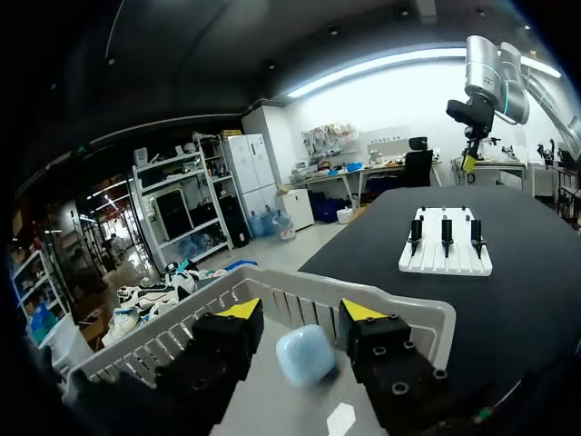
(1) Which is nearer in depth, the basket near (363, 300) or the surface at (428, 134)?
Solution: the basket near (363, 300)
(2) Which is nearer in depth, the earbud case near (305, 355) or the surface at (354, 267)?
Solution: the earbud case near (305, 355)
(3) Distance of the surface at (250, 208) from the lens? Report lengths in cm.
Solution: 327.2 cm
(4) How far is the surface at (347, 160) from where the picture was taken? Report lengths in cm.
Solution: 336.0 cm
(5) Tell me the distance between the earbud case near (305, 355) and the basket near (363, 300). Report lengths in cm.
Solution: 6.3 cm
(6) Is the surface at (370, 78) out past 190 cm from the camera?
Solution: yes
